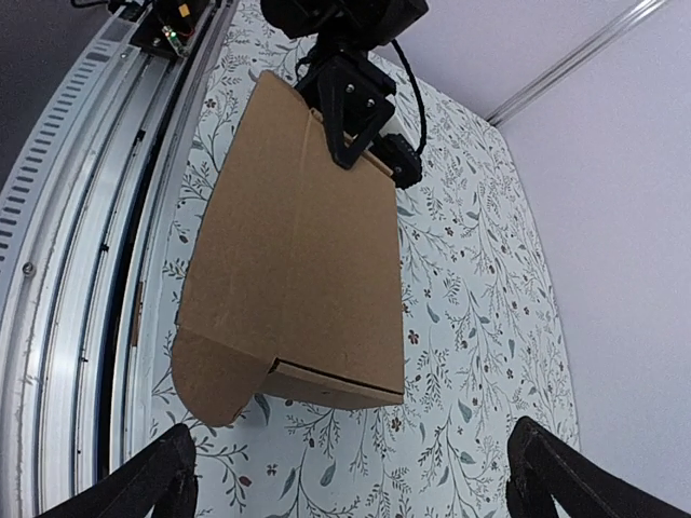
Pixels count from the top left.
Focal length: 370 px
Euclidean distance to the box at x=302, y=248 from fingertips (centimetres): 11
